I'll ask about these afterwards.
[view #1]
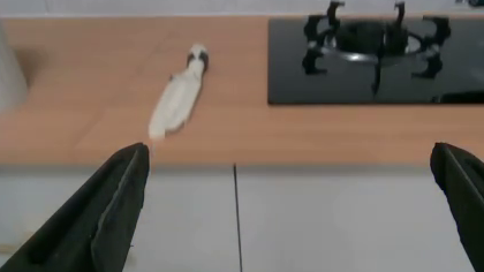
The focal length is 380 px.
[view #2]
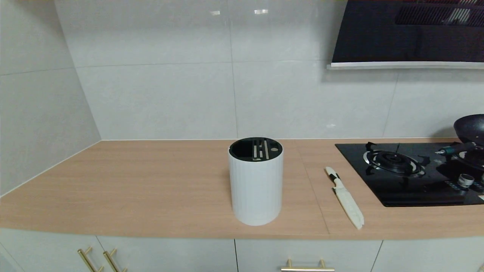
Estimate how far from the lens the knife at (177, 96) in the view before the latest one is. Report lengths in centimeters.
43.1 centimetres.
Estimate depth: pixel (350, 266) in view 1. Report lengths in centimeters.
51.8 centimetres.
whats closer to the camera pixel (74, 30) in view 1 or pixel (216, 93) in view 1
Pixel (216, 93) in view 1.
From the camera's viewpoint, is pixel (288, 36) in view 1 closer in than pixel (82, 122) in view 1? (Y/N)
N.
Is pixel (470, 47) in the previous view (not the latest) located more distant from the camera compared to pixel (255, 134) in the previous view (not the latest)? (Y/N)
Y.
